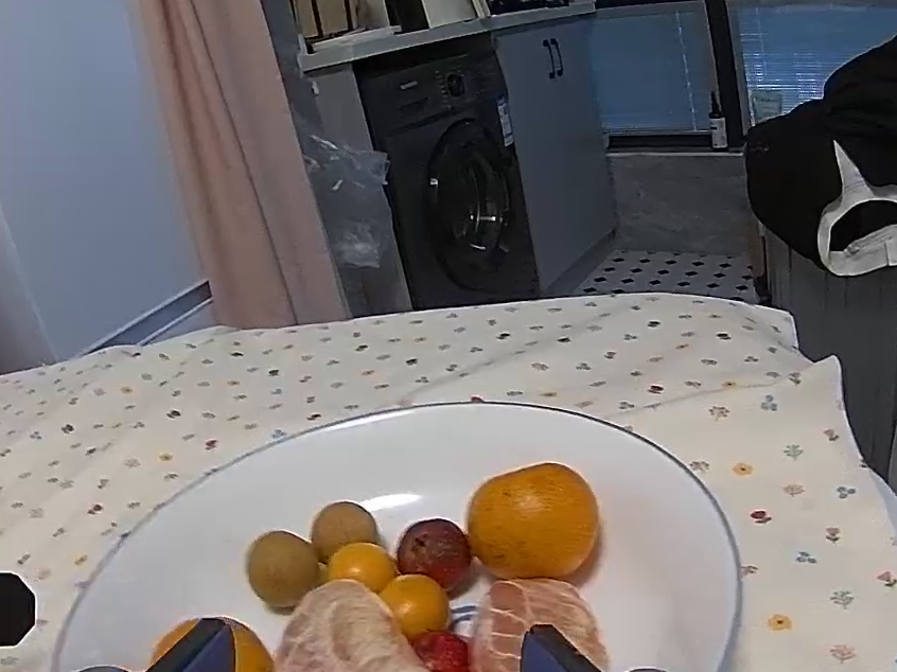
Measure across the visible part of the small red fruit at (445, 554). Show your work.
Actual size ≈ 2.5 cm
Opposite edges: (400, 536), (471, 565)
Apparent size = sqrt((471 - 400)^2 + (565 - 536)^2) = 77 px
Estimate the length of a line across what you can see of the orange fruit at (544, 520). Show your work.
Actual size ≈ 4.1 cm
Opposite edges: (467, 520), (598, 520)
Apparent size = 598 - 467 = 131 px
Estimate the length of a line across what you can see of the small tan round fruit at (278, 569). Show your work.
Actual size ≈ 2.5 cm
Opposite edges: (254, 591), (308, 543)
Apparent size = sqrt((308 - 254)^2 + (591 - 543)^2) = 72 px
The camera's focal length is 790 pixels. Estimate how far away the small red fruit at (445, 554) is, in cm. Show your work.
Distance = focal length * actual size / apparent size = 790 * 2.5 / 77 = 25.6 cm
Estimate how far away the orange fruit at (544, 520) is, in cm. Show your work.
Distance = focal length * actual size / apparent size = 790 * 4.1 / 131 = 24.7 cm
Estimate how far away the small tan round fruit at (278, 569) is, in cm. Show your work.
Distance = focal length * actual size / apparent size = 790 * 2.5 / 72 = 27.4 cm
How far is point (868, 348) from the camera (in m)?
0.97
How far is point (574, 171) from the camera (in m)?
2.33
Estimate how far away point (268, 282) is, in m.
1.33
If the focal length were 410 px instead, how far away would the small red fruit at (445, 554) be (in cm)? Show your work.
Distance = focal length * actual size / apparent size = 410 * 2.5 / 77 = 13.3 cm
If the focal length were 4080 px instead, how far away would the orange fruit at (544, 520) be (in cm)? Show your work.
Distance = focal length * actual size / apparent size = 4080 * 4.1 / 131 = 127.7 cm
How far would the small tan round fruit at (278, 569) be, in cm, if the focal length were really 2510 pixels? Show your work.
Distance = focal length * actual size / apparent size = 2510 * 2.5 / 72 = 87.2 cm
